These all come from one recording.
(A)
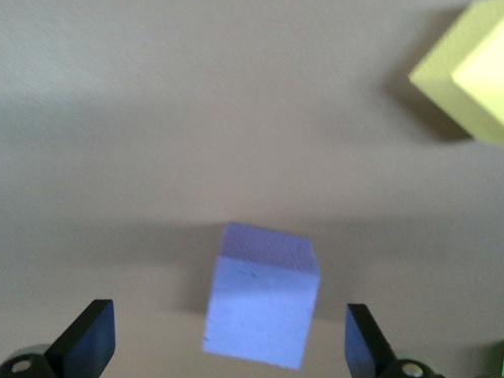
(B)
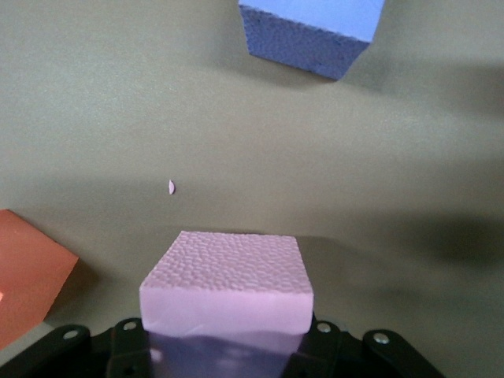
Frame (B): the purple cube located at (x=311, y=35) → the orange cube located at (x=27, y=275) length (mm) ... 194
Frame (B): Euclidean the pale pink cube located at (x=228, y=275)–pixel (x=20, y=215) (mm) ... 178
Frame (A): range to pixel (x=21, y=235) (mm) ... 285
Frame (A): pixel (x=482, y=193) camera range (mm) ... 268
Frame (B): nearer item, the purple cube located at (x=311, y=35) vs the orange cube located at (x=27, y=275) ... purple cube
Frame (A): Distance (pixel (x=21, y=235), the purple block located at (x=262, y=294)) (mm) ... 185
